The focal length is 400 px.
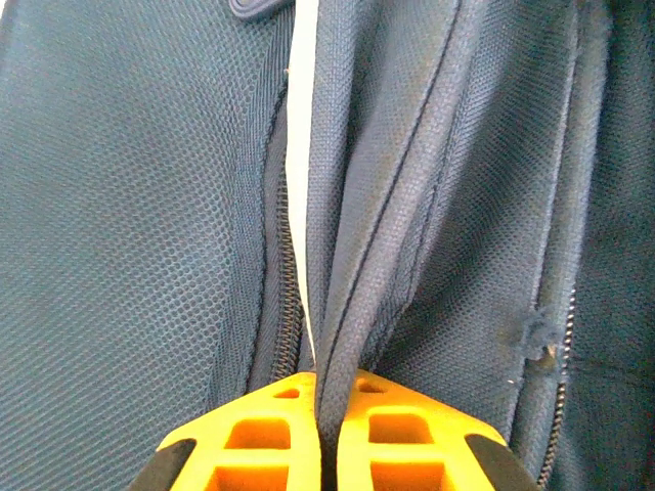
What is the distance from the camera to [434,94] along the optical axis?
7.3 cm

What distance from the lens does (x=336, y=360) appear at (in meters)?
0.07

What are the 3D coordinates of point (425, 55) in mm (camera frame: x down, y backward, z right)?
(-35, -74, 19)

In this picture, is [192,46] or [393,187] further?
[192,46]

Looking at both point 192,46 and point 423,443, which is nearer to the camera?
point 423,443

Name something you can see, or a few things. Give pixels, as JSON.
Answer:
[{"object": "student bag", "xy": [124, 205]}]

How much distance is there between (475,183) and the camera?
0.11m

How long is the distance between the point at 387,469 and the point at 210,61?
11.9 cm

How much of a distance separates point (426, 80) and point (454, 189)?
0.05 m

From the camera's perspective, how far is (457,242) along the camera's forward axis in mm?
112

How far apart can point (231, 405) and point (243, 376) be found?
32 mm

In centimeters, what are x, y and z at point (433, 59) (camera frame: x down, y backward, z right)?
(-3.3, -7.2, 2.0)

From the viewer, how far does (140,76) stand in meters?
0.12

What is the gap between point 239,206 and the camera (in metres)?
0.12

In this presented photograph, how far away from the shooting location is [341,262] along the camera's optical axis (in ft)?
0.25

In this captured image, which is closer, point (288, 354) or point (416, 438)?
point (416, 438)

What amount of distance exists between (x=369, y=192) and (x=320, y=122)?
0.02m

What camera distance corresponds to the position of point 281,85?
0.12 m
